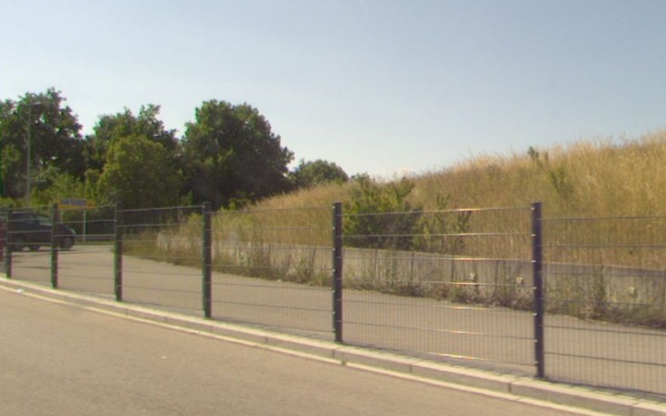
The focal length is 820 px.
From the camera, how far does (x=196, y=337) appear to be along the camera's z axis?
30.3ft

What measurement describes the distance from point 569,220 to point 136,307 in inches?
396

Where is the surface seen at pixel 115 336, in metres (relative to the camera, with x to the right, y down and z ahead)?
(-2.28, 1.33, 9.55)

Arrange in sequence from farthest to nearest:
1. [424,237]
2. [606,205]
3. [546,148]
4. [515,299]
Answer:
1. [546,148]
2. [424,237]
3. [606,205]
4. [515,299]

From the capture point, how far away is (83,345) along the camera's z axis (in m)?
8.98

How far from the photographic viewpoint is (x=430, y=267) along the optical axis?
14.0m

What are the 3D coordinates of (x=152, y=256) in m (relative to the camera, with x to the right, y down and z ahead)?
(-5.11, 1.34, 25.57)

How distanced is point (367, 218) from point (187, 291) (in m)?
4.71

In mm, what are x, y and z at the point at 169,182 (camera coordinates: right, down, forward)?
(-12957, -2051, 70842)

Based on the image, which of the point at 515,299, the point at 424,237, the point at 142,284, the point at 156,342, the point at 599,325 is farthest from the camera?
the point at 424,237

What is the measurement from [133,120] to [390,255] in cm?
7010

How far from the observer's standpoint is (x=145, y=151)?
71.2 m

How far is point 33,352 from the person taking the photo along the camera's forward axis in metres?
8.68

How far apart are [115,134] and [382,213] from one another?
67.8 metres

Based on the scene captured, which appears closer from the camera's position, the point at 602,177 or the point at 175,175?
the point at 602,177

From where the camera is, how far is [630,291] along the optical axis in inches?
403

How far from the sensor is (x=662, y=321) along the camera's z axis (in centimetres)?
1011

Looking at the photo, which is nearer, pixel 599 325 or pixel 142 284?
pixel 599 325

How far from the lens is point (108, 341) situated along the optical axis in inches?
362

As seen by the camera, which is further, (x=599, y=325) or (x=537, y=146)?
(x=537, y=146)

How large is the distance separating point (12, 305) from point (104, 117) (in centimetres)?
7400

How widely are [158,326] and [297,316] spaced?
5.88 ft

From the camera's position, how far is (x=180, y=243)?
2422cm
